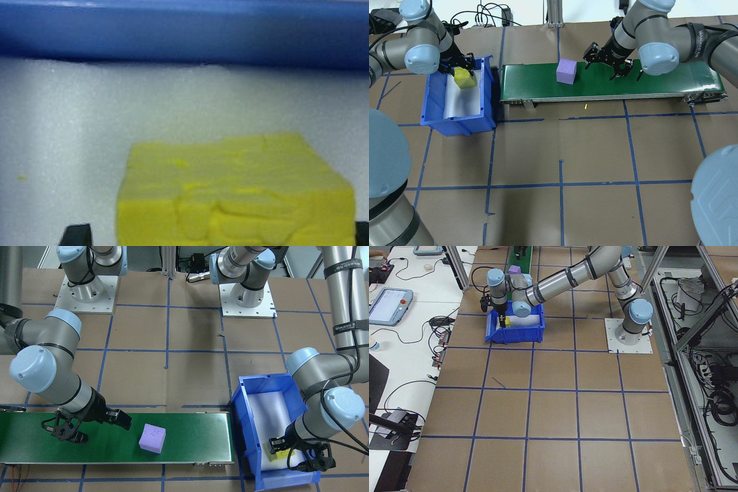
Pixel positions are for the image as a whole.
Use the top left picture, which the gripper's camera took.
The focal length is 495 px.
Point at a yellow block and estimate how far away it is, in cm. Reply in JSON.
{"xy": [239, 226], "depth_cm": 12.3}
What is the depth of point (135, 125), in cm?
17.9
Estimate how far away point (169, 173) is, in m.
0.143
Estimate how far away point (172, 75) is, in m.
0.181
